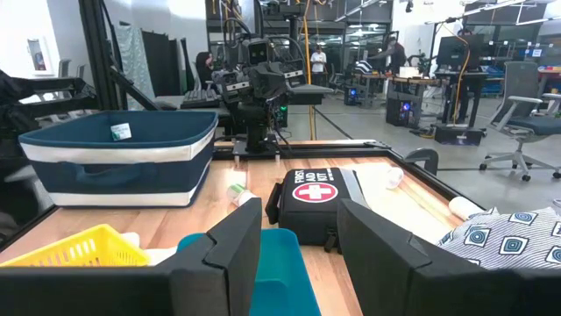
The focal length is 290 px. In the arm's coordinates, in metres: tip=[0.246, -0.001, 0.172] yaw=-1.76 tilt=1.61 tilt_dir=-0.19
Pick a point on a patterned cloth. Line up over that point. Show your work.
Patterned cloth: at (507, 240)
Spot straight below the gripper: below the picture
Error right in the picture ≈ 0.182 m
Error up in the picture ≈ 0.103 m
Picture right, in the arm's axes = (cos(yaw), sin(yaw)) = (cos(-1.76), sin(-1.76)) = (-0.188, -0.982)
Picture up, in the arm's axes = (-sin(yaw), cos(yaw)) = (0.982, -0.188)
Move = error right * picture right + error up * picture up = 0.182 * (-0.188, -0.982) + 0.103 * (0.982, -0.188) = (0.067, -0.198) m
Target = tip + move = (0.246, -0.001) + (0.067, -0.198) = (0.313, -0.199) m
Distance to move = sqrt(0.067^2 + (-0.198)^2) = 0.209 m
Already lined up (within 0.02 m)? 0.209 >= 0.02, so no
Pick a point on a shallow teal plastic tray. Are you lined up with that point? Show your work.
Shallow teal plastic tray: at (283, 298)
Spot straight below the gripper: below the picture
Error right in the picture ≈ 0.000 m
Error up in the picture ≈ 0.149 m
Picture right, in the arm's axes = (cos(yaw), sin(yaw)) = (cos(-1.76), sin(-1.76)) = (-0.188, -0.982)
Picture up, in the arm's axes = (-sin(yaw), cos(yaw)) = (0.982, -0.188)
Move = error right * picture right + error up * picture up = 0.000 * (-0.188, -0.982) + 0.149 * (0.982, -0.188) = (0.146, -0.028) m
Target = tip + move = (0.246, -0.001) + (0.146, -0.028) = (0.392, -0.029) m
Distance to move = sqrt(0.146^2 + (-0.028)^2) = 0.149 m
Lined up (within 0.02 m)? 0.149 >= 0.02, so no
